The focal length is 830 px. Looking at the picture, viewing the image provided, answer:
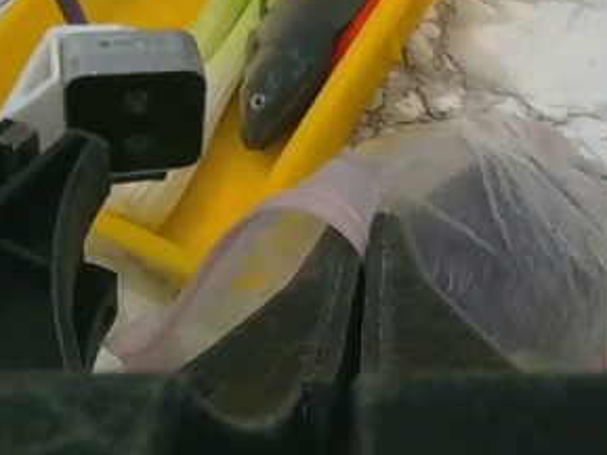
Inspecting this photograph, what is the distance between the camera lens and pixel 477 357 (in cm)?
8.5

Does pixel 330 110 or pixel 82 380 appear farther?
pixel 330 110

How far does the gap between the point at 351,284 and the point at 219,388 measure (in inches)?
1.43

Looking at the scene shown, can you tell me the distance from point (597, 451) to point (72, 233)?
186 millimetres

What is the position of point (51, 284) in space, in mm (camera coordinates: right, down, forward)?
(-57, 12, 198)

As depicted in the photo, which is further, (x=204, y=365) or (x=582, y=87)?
(x=582, y=87)

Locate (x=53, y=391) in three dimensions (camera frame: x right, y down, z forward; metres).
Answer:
(-0.010, 0.007, 0.037)

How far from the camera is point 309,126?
43.8 cm

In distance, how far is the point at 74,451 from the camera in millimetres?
35

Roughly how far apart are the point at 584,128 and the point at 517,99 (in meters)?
0.045

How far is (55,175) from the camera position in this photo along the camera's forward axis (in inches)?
8.39

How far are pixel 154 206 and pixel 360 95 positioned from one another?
0.132 meters

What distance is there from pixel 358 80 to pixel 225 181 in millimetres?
101

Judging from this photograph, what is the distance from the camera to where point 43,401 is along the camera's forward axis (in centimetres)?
3.6

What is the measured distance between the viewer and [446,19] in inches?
20.75

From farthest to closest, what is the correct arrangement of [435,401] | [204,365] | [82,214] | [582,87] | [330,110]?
[582,87], [330,110], [82,214], [204,365], [435,401]

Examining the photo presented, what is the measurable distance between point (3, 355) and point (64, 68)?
9.1 cm

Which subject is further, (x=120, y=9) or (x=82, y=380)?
(x=120, y=9)

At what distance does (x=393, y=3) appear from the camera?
46.3cm

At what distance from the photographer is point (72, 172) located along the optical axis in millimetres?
214

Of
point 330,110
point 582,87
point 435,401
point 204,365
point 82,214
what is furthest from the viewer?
point 582,87

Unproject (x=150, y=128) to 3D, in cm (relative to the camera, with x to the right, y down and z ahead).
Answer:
(-4.8, -3.2, 26.8)

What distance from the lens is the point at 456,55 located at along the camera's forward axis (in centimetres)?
51.1
